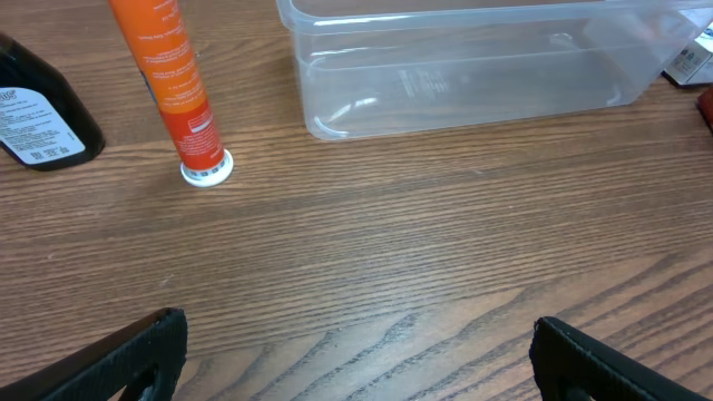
Would a line sliding down from the top of the photo reach the orange tube at pixel x=149, y=18 before the white cap at pixel x=204, y=178?

yes

If a horizontal line sweeps down the photo from its top edge, which would it touch first, the white cap at pixel x=204, y=178 or the orange tube at pixel x=149, y=18?

the orange tube

Suppose both were swapped for identical balls at the same spots. Which ball would appear larger, the orange tube at pixel x=149, y=18 or the white cap at pixel x=204, y=178?

the orange tube

If this photo were printed as a transparency, would the small dark bottle at pixel x=50, y=133 appear on the right or left when viewed face-down?

right

From the camera's view, does putting your hand on the right side of the small dark bottle at pixel x=50, y=133 and pushing move the small dark bottle at pixel x=50, y=133 toward the white cap at pixel x=204, y=178?

no

A puck slides from the orange tube at pixel x=149, y=18 horizontally toward the right border of the image. Will it go over the image's central vertical line?

yes

